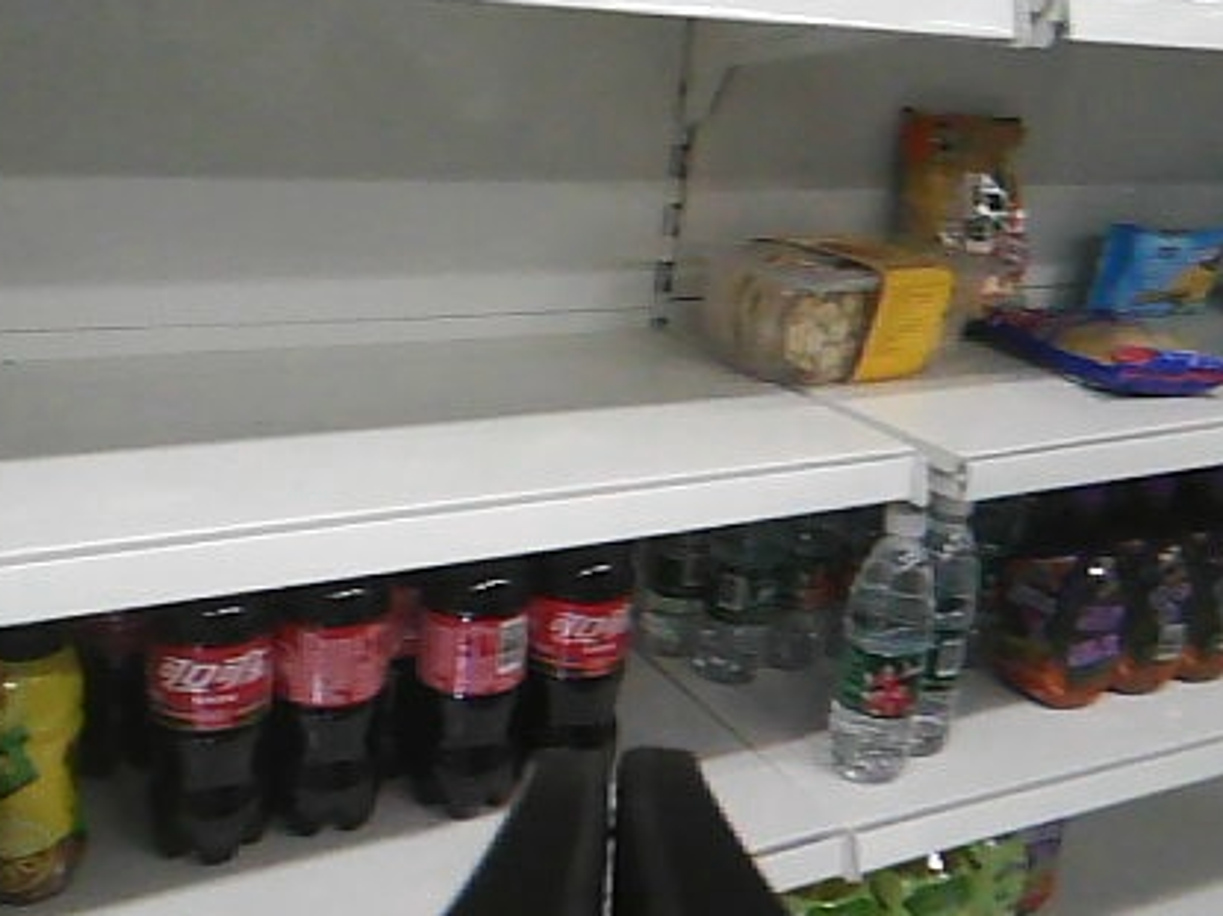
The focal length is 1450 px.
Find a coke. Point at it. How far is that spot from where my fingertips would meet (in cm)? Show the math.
Where the fingertips would meet: pixel (610, 855), depth ≈ 12.0 cm
Coke: pixel (213, 655), depth ≈ 91.7 cm
Forward = object depth - fingertip depth = 91.7 - 12.0 = 79.7 cm
Right of the fingertips ≈ -24.8 cm
Down from the fingertips ≈ 7.2 cm
Straight-line distance = √(forward² + right² + down²) = √(79.7² + (-24.8)² + 7.2²) = 83.8 cm
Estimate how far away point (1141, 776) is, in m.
1.222
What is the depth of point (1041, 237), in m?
1.431
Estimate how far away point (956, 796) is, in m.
1.142
